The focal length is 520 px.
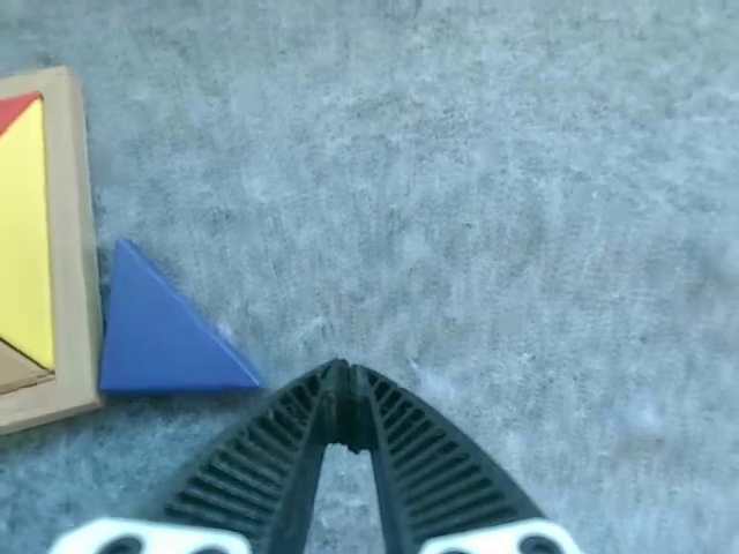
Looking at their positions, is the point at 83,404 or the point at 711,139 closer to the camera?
the point at 83,404

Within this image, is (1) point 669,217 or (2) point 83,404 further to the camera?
(1) point 669,217

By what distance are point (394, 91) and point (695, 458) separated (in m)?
0.153

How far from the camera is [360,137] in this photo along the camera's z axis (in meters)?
0.184

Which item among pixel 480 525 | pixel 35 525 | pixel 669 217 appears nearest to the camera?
pixel 480 525

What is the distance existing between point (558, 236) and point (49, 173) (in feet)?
0.554

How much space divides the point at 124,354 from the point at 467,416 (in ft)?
0.331

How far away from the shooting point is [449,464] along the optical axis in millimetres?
92

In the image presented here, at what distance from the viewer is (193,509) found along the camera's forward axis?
0.266ft

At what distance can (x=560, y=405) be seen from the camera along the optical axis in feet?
0.504

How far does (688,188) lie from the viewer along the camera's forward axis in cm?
17.8

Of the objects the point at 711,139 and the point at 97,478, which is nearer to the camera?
the point at 97,478

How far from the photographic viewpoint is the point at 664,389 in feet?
0.508

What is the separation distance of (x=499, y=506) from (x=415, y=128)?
5.35 inches

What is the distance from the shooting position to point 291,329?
161 mm

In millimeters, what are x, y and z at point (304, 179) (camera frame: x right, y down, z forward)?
(-27, -34, 178)

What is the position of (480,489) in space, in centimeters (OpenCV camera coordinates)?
(1.6, 3.5, 8.7)

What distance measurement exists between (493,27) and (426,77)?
3.6 cm

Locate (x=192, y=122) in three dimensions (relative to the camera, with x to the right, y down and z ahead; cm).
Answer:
(-6.8, -5.5, 18.6)

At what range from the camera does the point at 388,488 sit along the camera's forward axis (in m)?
0.088

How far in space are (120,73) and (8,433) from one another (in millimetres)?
128

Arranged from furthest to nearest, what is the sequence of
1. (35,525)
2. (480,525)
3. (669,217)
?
(669,217) > (35,525) > (480,525)

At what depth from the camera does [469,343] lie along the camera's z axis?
160mm
